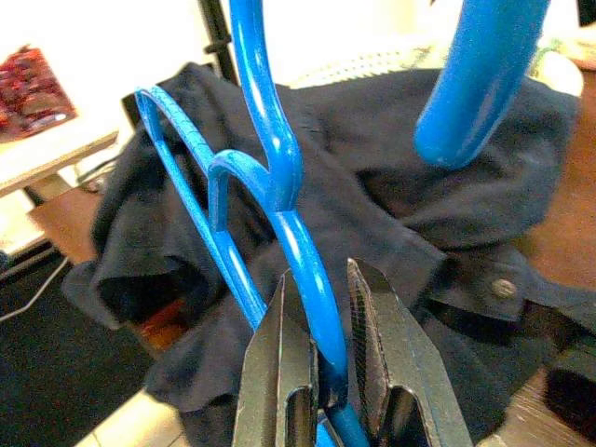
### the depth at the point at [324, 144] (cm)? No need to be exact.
24 centimetres

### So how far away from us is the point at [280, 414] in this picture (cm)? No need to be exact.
6 centimetres

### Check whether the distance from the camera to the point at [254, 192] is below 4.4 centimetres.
nope

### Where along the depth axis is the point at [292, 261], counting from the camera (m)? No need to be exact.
0.08 metres

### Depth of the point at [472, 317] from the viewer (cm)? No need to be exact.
23 centimetres

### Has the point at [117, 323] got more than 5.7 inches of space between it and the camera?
yep

